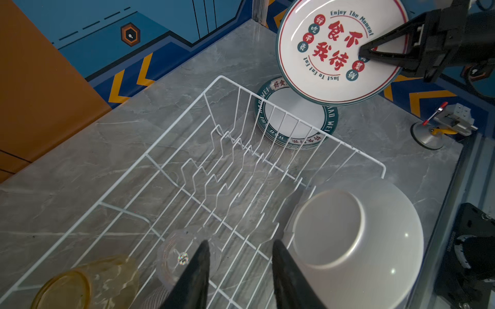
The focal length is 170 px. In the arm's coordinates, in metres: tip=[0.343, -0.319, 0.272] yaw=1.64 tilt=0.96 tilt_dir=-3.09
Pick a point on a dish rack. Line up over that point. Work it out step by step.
Dish rack: pixel (224, 179)
Going straight down, the gripper lands at: (235, 251)
Gap right in the image ~ -0.025 m
Gap up in the image ~ 0.128 m
Image right, in the arm's axes = (cos(yaw), sin(yaw)) = (cos(1.64), sin(1.64)) = (-0.069, 0.998)
Image up, in the arm's axes = (-sin(yaw), cos(yaw)) = (-0.998, -0.069)
Move = gap right * image right + gap up * image up = -0.025 * (-0.069, 0.998) + 0.128 * (-0.998, -0.069) = (-0.126, -0.034) m
New position = tip + move = (0.343, -0.319) + (-0.126, -0.034) = (0.217, -0.353) m
Distance to move = sqrt((-0.126)**2 + (-0.034)**2) = 0.131 m
Lined up before moving (within 0.02 m)? 0.131 >= 0.02, so no
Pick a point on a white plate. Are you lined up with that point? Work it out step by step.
White plate: pixel (323, 31)
Going straight down, the gripper lands at: (235, 251)
Gap right in the image ~ 0.147 m
Gap up in the image ~ 0.311 m
Image right, in the arm's axes = (cos(yaw), sin(yaw)) = (cos(1.64), sin(1.64)) = (-0.069, 0.998)
Image up, in the arm's axes = (-sin(yaw), cos(yaw)) = (-0.998, -0.069)
Move = gap right * image right + gap up * image up = 0.147 * (-0.069, 0.998) + 0.311 * (-0.998, -0.069) = (-0.321, 0.125) m
New position = tip + move = (0.343, -0.319) + (-0.321, 0.125) = (0.022, -0.194) m
Distance to move = sqrt((-0.321)**2 + 0.125**2) = 0.344 m
Lined up (within 0.02 m)? 0.344 >= 0.02, so no
